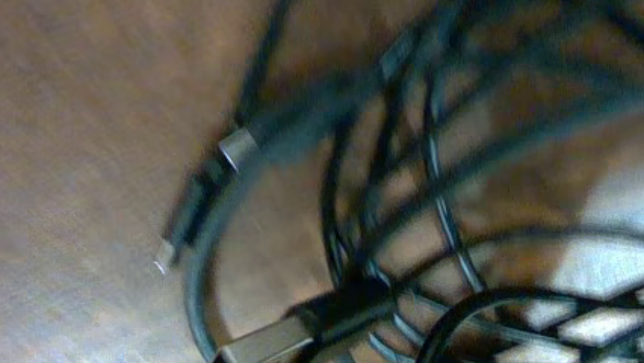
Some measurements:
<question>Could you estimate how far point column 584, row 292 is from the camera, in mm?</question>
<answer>Around 122 mm</answer>
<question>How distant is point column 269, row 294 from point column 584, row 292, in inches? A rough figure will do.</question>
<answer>Around 3 in</answer>
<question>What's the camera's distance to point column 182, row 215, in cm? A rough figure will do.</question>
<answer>Around 12 cm</answer>
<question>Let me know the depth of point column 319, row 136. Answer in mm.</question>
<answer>Around 112 mm</answer>
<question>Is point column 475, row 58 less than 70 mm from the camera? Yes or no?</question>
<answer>No</answer>
